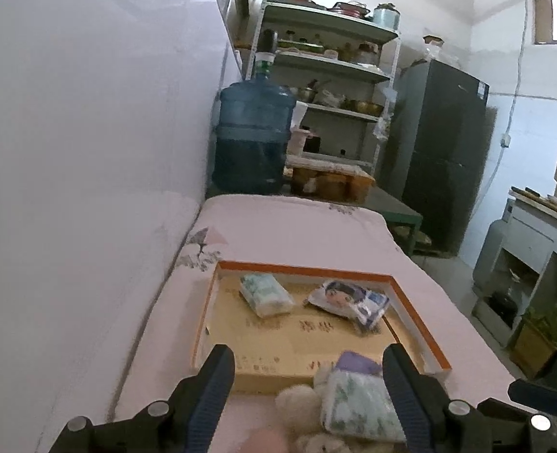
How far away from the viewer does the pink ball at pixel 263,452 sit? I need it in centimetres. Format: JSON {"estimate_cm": 18.0}
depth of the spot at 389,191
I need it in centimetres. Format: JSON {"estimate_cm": 214.8}
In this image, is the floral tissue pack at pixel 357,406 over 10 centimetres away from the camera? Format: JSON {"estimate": true}
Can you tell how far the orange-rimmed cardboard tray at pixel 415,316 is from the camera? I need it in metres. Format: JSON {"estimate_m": 0.387}
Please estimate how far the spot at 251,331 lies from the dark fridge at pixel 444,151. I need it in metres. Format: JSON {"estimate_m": 2.073}
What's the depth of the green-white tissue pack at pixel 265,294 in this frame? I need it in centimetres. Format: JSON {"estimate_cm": 39.3}
